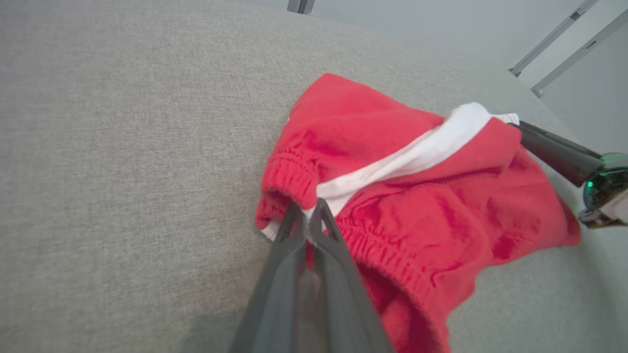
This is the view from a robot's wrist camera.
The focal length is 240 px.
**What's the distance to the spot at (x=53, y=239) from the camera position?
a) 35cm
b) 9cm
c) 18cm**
b

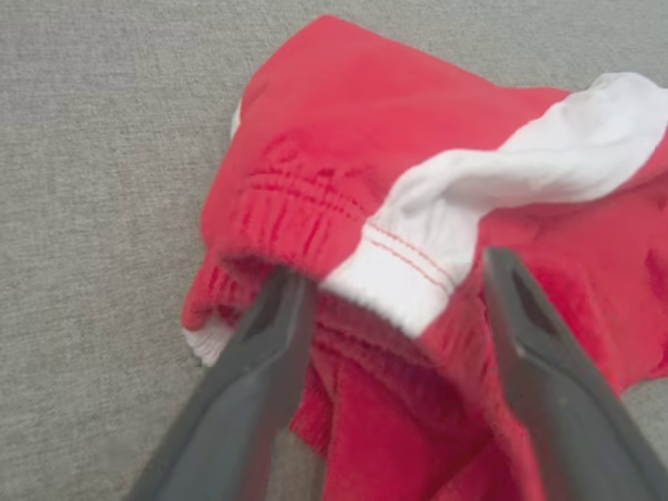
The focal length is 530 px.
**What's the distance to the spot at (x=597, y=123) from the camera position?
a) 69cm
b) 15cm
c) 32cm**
b

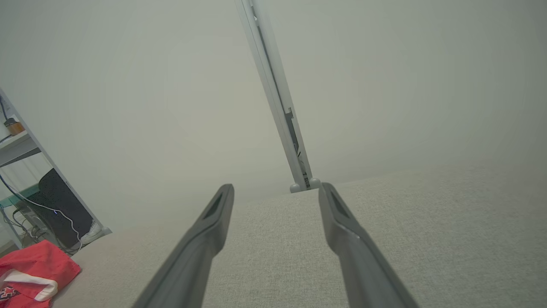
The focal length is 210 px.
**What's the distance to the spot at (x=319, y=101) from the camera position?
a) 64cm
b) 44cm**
a

